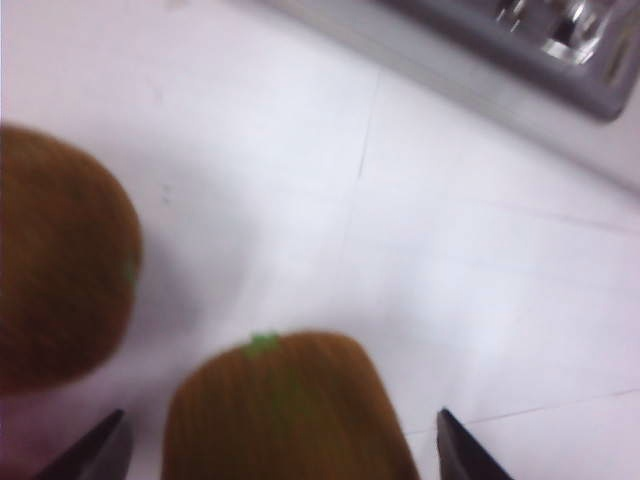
### How far is the brown kiwi at (x=280, y=399) from where the fingertips are?
Estimated at 0.5 cm.

